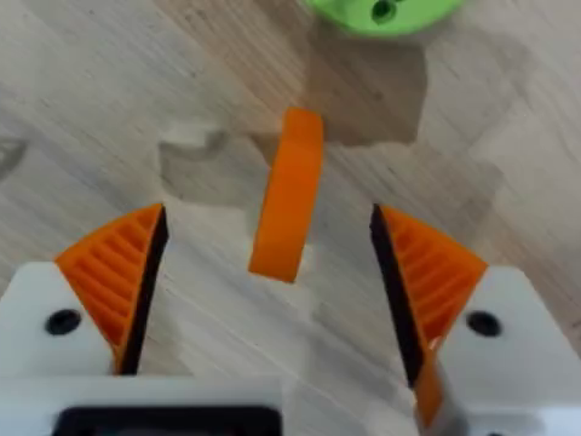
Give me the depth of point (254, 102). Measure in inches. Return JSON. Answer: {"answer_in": 9.1}
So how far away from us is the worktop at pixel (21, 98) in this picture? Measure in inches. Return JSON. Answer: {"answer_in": 9.3}
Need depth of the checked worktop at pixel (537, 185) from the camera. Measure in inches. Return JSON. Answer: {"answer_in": null}
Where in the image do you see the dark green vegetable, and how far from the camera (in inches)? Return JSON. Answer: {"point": null, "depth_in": null}
